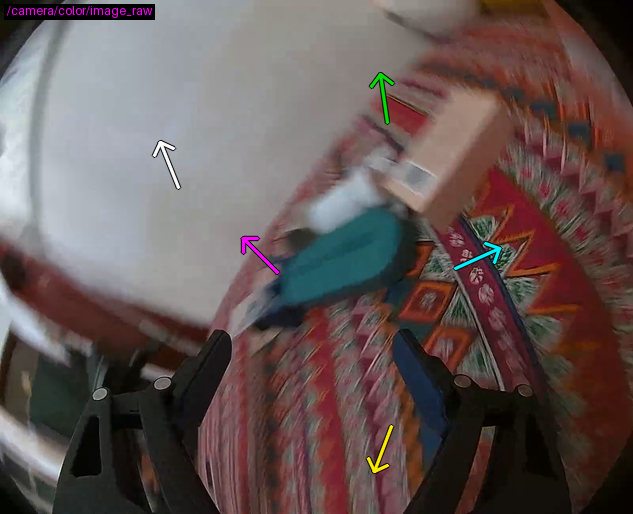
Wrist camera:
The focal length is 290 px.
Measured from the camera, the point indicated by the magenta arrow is 56.4 centimeters away.
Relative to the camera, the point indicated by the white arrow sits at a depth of 38.5 centimeters.
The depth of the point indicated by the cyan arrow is 10.5 centimeters.
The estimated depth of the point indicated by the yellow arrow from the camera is 11.1 centimeters.
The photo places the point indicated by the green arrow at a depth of 31.5 centimeters.
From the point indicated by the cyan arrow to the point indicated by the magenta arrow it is 53.1 centimeters.
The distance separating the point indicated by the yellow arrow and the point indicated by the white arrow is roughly 58.4 centimeters.
